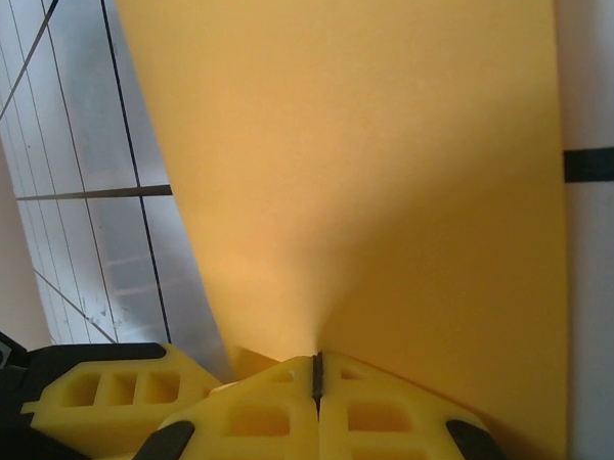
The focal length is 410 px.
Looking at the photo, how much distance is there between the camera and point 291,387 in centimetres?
7.4

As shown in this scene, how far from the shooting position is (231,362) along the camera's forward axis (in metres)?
0.134

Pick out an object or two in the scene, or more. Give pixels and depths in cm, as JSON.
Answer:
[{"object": "orange paper", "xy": [341, 164], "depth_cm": 7.5}]

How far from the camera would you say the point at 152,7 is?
111 mm

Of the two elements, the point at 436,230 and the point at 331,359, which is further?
the point at 331,359

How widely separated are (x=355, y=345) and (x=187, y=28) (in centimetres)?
8.7

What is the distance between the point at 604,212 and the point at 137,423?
11.9 cm

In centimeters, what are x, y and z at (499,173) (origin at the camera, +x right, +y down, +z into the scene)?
(2.6, -0.8, 5.4)

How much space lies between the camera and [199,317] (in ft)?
0.489

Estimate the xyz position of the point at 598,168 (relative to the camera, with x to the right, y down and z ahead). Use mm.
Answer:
(35, -7, 47)

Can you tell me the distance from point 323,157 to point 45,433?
10.9cm

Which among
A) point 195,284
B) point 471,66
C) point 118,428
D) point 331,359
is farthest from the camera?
point 195,284

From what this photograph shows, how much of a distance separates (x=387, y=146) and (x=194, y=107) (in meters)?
0.063

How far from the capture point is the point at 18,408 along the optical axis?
11.4cm

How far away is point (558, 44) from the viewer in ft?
0.157

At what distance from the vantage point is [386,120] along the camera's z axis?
0.065 m

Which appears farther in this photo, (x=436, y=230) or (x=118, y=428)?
(x=118, y=428)

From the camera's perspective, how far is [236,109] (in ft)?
0.309
